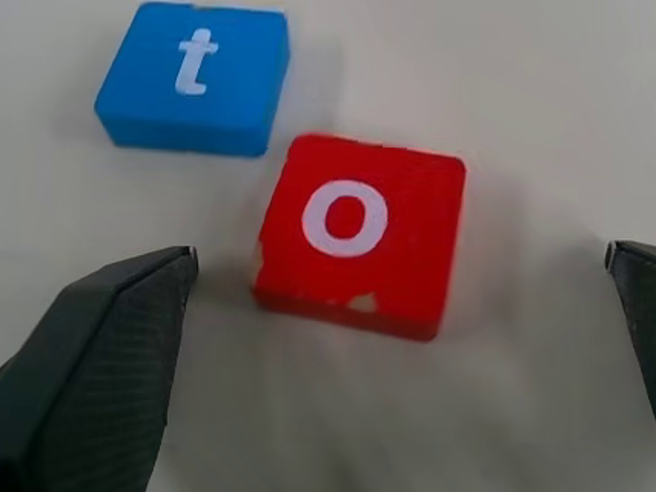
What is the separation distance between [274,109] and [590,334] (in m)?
0.074

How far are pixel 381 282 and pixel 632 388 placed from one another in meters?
0.045

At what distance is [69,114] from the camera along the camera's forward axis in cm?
13.0

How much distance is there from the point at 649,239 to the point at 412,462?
6.0 centimetres

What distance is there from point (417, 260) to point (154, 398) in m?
0.044

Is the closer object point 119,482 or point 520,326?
point 119,482

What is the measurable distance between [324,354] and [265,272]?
1.9 cm

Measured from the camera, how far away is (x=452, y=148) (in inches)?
4.76

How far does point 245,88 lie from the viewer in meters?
0.115

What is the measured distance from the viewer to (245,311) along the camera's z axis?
4.31 inches

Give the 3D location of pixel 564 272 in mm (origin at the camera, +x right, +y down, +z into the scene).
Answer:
(43, 5, 108)

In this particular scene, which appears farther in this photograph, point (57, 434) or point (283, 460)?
point (283, 460)

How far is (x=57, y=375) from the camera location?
2.48 inches

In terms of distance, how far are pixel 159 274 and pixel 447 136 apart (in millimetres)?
65

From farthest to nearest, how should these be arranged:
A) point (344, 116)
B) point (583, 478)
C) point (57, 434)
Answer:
point (344, 116) > point (583, 478) > point (57, 434)

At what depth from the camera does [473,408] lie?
0.325 feet

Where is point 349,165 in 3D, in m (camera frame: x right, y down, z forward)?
(0.004, -0.014, 0.107)

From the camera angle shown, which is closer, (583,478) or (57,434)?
(57,434)

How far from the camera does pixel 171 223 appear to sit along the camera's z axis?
0.118 metres

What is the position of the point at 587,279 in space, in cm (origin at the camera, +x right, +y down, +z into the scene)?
(4.7, 0.6, 10.7)

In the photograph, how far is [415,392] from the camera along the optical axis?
0.101 m

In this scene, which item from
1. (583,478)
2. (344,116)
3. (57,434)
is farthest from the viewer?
(344,116)

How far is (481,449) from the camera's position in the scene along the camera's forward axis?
9.6 cm
